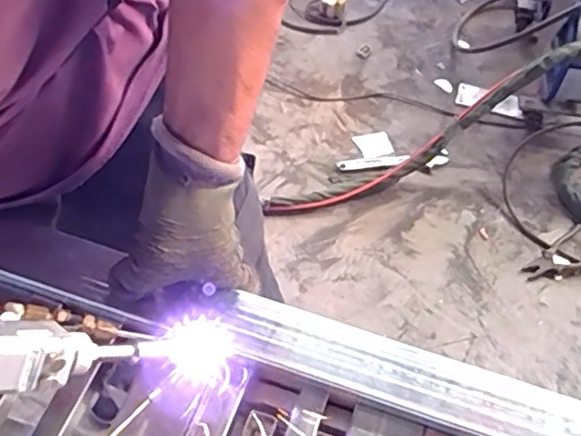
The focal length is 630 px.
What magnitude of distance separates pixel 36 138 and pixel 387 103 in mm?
1390

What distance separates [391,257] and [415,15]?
33.87 inches

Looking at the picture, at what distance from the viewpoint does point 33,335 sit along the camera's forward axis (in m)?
0.36

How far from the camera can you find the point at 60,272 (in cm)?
49.2

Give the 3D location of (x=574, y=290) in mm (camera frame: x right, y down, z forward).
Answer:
(656, 167, 1428)

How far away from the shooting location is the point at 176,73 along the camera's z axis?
427 millimetres

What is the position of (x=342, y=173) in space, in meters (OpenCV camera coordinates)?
(0.134, -0.113, 1.614)

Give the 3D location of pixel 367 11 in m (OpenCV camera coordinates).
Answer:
(0.235, -0.625, 1.950)

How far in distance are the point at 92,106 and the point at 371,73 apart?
143.7 cm

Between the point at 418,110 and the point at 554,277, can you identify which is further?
the point at 418,110

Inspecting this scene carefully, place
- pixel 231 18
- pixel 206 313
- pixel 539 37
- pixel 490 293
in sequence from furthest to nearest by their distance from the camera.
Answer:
1. pixel 539 37
2. pixel 490 293
3. pixel 206 313
4. pixel 231 18

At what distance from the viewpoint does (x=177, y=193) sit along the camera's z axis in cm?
42.5

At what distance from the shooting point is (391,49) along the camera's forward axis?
187.1 cm

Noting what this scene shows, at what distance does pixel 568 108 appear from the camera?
5.413 ft

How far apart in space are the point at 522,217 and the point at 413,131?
1.207 feet

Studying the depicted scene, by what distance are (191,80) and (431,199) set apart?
124.0 centimetres

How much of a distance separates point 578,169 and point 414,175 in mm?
427

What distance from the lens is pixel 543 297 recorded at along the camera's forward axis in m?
1.43

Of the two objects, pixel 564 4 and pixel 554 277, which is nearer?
pixel 554 277

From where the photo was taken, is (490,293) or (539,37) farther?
(539,37)

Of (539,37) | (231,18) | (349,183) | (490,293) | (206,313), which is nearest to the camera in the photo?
(231,18)

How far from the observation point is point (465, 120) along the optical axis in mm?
1521

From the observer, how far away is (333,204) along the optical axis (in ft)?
5.10
